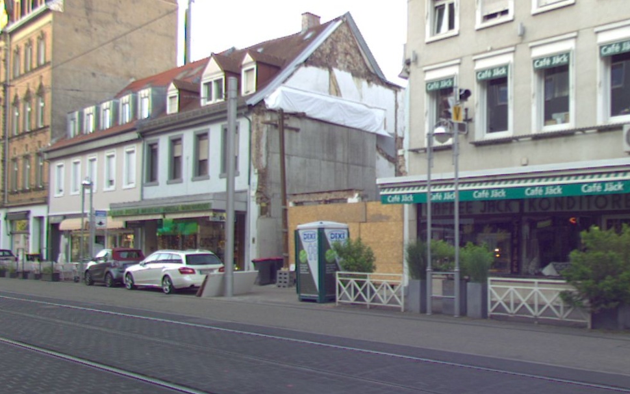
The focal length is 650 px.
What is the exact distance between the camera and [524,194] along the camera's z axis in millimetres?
15703

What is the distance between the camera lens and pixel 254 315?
50.7ft

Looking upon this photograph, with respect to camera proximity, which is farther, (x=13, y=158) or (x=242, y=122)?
(x=13, y=158)

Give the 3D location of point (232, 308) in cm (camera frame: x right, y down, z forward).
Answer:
(-217, 294, 1782)

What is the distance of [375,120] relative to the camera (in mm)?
31901

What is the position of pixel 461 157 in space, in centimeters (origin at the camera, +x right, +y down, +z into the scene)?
(443, -118, 1925)

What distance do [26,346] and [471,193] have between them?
11.0m

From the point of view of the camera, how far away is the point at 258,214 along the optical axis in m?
27.2

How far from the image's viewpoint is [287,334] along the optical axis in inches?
427

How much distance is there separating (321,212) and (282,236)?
4233 mm

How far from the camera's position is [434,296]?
1510 cm

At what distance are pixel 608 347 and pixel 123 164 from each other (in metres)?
30.4

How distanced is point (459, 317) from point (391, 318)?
1.61 m

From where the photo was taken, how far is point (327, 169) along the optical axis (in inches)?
1162

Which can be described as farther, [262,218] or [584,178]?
[262,218]

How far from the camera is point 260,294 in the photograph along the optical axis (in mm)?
22380

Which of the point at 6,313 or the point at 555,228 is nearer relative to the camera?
the point at 6,313

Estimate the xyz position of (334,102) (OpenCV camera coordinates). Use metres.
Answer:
(0.98, -4.18, 30.08)

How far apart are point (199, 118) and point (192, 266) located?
31.0 feet

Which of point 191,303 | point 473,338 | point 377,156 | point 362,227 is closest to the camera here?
point 473,338

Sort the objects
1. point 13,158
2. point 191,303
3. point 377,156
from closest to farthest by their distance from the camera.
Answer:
point 191,303, point 377,156, point 13,158

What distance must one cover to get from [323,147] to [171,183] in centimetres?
792

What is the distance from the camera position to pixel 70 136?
144 feet
